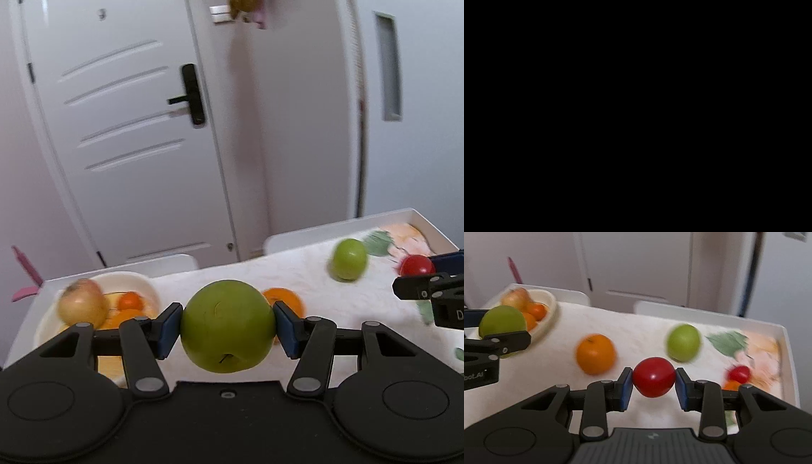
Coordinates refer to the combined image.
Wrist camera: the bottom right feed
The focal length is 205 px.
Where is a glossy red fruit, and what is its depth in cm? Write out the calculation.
Location: (654, 377)
Endpoints: (637, 390), (670, 363)
Span in the image = sqrt((670 - 637)**2 + (390 - 363)**2) = 43 px
Actual span ~ 2.9 cm
Distance = focal length * actual span / span in the image = 205 * 2.9 / 43 = 13.8 cm
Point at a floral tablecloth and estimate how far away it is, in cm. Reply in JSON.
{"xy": [638, 334], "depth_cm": 35.2}
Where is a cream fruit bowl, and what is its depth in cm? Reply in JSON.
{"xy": [548, 317], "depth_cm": 34.8}
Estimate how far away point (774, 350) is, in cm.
29.2
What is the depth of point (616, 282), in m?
1.436
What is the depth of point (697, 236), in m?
1.047
